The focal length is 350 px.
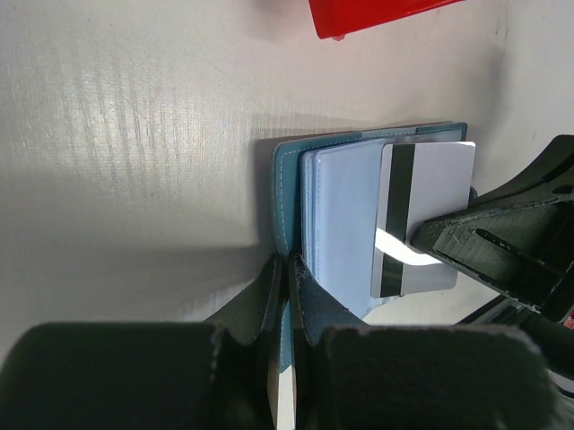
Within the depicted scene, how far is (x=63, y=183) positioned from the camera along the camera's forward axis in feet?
0.308

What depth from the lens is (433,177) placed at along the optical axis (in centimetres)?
18.5

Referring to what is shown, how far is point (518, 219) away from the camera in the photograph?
0.186 m

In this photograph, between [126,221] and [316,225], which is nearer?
[126,221]

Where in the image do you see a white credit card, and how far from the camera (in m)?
[439, 182], 0.187 m

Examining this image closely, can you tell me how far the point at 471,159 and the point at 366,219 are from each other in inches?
2.84

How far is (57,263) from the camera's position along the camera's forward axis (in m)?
0.098

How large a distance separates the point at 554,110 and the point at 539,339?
0.276 m

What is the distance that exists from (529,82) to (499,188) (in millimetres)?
143

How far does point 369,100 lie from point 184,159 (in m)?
0.095

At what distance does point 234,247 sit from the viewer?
135 mm

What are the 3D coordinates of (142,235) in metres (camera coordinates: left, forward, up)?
(0.046, 0.111, -0.005)

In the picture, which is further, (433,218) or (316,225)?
(433,218)

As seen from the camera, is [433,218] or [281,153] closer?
[281,153]

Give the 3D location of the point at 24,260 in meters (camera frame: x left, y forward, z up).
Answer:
(0.070, 0.092, -0.011)

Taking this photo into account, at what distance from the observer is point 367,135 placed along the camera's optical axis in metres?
0.164

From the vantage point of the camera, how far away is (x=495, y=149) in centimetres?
27.5

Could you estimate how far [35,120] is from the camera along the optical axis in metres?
0.087
